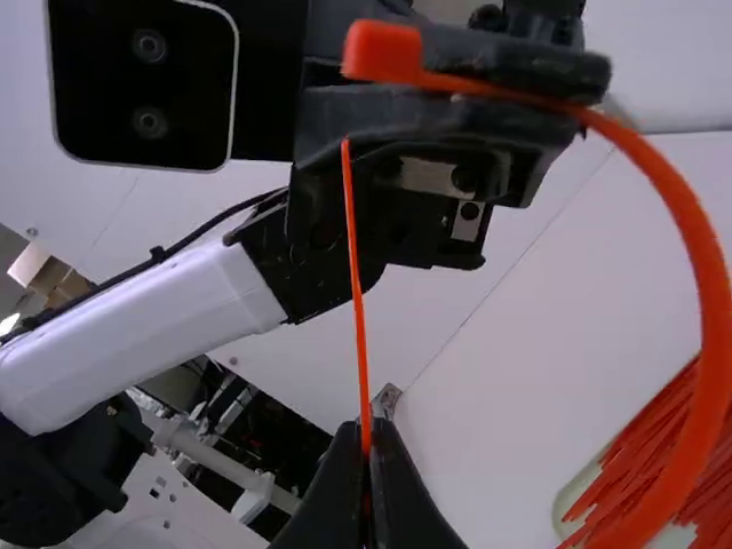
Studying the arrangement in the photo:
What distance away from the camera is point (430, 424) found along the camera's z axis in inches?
28.85

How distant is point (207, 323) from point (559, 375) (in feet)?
1.559

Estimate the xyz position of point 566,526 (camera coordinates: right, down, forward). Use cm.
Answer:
(19.5, 24.1, 43.4)

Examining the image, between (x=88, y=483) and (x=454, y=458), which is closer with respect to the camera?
(x=88, y=483)

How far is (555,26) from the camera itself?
3.79 inches

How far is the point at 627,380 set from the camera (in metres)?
0.481

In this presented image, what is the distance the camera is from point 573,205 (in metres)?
0.783

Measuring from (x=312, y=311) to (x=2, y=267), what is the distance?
366.6cm

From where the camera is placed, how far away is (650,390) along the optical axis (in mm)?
451

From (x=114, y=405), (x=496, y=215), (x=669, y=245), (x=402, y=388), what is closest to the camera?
(x=114, y=405)

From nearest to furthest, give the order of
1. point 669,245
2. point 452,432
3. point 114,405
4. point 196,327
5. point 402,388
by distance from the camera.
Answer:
1. point 196,327
2. point 114,405
3. point 669,245
4. point 452,432
5. point 402,388

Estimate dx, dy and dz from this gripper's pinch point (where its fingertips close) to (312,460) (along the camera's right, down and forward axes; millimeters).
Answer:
(-234, 736, 1816)

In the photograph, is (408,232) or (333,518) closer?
(333,518)

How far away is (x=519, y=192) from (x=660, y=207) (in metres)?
0.617

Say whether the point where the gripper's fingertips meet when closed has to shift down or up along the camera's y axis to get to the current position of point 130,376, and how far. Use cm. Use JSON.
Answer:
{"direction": "down", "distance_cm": 2.1}

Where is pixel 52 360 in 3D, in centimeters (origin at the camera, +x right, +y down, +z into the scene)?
(-17.7, 4.6, 25.0)

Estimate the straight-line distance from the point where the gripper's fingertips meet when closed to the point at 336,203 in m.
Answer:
0.066

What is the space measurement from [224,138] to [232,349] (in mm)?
751

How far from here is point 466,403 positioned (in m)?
0.689

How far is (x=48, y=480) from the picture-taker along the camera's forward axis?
26.1 centimetres

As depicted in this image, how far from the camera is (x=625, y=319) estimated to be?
1.756 feet

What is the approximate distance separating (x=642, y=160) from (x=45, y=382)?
0.987ft

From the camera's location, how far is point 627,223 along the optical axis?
0.638 m

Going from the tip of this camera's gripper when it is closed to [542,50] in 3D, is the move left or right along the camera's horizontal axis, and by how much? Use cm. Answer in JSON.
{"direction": "right", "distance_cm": 1.9}

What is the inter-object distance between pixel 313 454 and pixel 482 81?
2.022 meters

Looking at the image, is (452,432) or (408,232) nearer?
(408,232)

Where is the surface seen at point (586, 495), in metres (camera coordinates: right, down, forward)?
(0.214, 0.212, 0.435)
